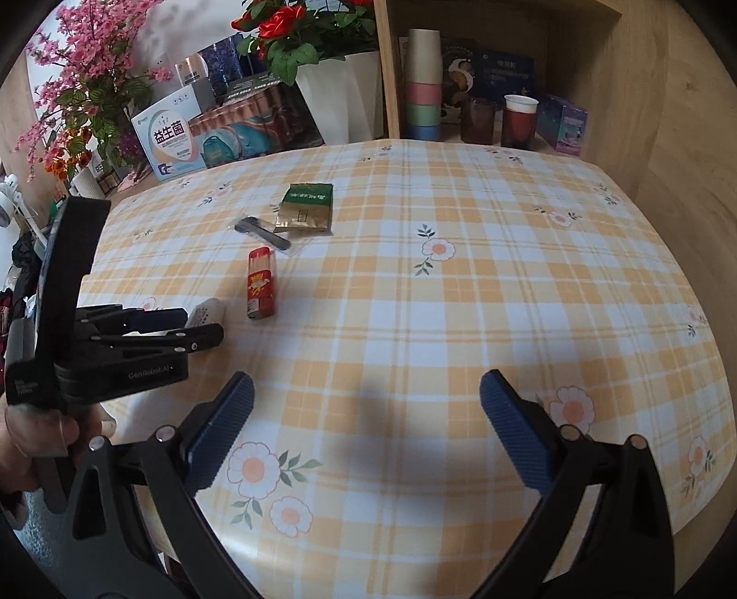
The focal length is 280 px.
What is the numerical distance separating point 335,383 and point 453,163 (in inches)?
13.49

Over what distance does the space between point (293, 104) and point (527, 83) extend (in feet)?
1.922

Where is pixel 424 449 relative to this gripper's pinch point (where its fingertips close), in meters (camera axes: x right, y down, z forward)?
(0.032, 0.054, 0.018)

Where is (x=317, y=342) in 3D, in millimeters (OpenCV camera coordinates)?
(-38, 34, 204)

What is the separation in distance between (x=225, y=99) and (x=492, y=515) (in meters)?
0.861

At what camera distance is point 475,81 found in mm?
488

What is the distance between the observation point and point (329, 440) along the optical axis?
0.157 m

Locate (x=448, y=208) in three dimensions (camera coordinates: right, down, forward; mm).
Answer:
(87, -95, 292)

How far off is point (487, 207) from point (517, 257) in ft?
0.271

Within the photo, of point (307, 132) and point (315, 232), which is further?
point (307, 132)

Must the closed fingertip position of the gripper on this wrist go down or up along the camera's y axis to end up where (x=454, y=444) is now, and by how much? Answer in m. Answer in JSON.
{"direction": "down", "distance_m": 0.052}

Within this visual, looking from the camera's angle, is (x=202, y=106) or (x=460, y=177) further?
(x=202, y=106)

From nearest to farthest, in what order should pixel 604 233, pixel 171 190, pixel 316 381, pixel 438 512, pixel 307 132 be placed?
1. pixel 438 512
2. pixel 316 381
3. pixel 604 233
4. pixel 171 190
5. pixel 307 132

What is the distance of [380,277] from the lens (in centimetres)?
23.8

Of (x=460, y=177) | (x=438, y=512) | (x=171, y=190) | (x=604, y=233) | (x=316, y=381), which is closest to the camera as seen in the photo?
(x=438, y=512)

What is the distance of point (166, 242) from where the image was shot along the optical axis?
0.331 meters

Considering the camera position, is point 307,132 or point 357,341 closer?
point 357,341

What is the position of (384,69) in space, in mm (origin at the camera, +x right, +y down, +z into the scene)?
(25, -356, 342)

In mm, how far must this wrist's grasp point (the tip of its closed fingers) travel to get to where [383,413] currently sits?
52

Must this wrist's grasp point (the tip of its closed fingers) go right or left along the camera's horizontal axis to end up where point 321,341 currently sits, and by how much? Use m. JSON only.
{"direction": "left", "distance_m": 0.036}

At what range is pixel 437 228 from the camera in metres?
0.273

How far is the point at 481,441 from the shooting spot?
145 mm

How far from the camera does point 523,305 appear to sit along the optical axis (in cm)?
20.3

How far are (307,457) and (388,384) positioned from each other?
0.070 m

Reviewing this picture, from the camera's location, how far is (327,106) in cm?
42.1

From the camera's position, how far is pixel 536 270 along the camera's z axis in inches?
8.84

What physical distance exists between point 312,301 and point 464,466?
0.167m
